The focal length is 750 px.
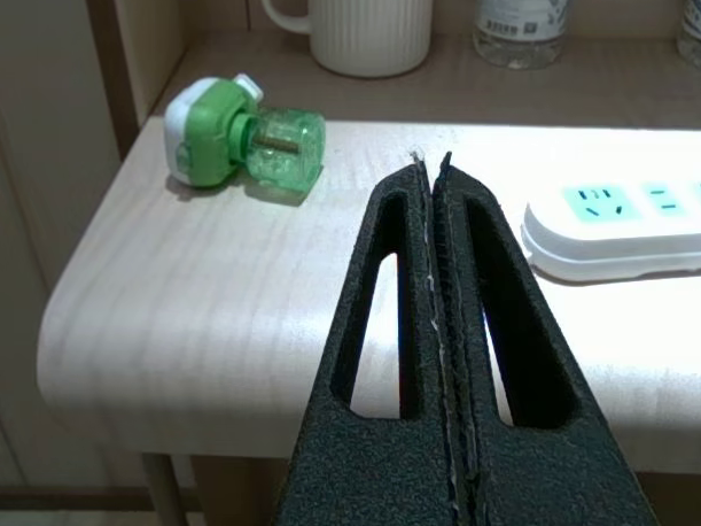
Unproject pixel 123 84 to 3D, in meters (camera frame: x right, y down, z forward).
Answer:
(-0.131, -0.103, 0.429)

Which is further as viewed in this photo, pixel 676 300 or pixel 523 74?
pixel 523 74

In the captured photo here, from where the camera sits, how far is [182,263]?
0.357m

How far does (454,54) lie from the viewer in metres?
0.544

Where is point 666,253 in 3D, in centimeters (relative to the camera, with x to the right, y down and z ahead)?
(15.3, -0.5, 35.8)

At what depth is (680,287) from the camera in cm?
35.6

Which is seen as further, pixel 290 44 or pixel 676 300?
pixel 290 44

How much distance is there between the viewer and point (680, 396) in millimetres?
315

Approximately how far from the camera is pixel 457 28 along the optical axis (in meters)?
0.562

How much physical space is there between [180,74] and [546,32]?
25.6cm

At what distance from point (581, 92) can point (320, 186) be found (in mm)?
217

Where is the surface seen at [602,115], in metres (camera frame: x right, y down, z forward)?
(0.167, -0.098, 0.486)

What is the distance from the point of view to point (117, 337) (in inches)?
12.74

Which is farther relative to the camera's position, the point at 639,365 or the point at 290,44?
the point at 290,44

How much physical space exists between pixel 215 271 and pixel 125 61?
0.491ft

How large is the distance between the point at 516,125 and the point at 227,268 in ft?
0.732

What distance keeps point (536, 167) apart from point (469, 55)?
14.3cm

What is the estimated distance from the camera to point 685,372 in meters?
0.317

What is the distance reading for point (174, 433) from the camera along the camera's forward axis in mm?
338

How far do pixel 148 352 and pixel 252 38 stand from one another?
30.3 cm

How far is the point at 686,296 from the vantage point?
0.352 m
